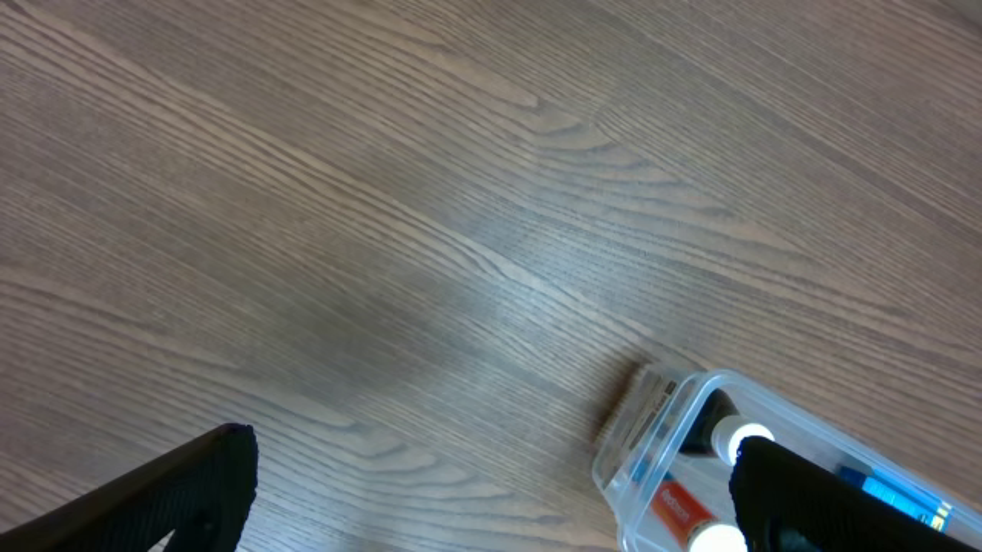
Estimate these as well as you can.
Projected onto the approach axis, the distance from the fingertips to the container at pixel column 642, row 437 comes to 18.5 cm.
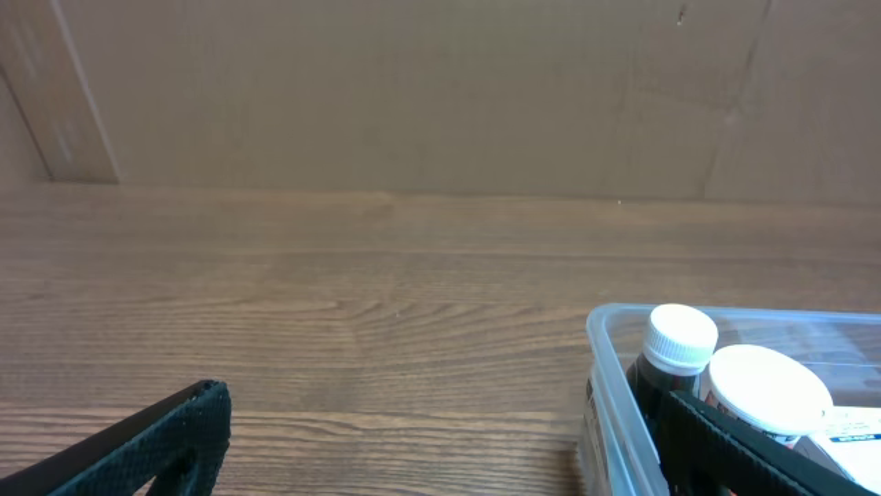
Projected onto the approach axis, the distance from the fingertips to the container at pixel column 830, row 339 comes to 13.0 cm.
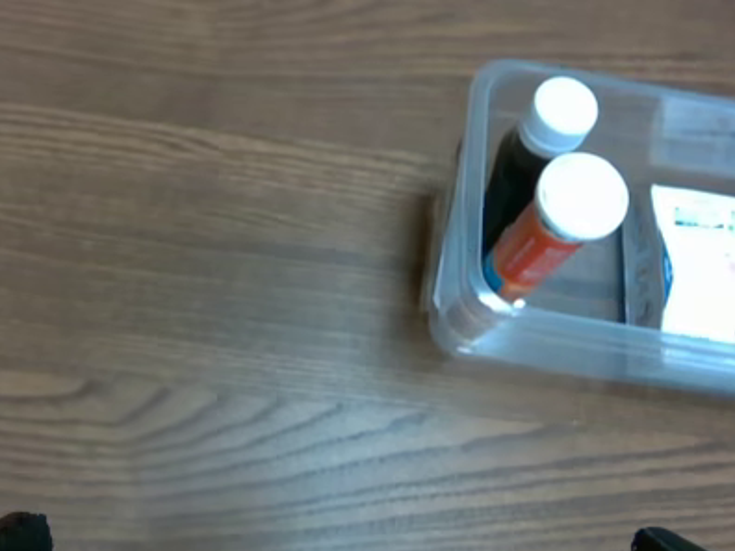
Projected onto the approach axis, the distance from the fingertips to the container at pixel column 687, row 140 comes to 25.9 cm.
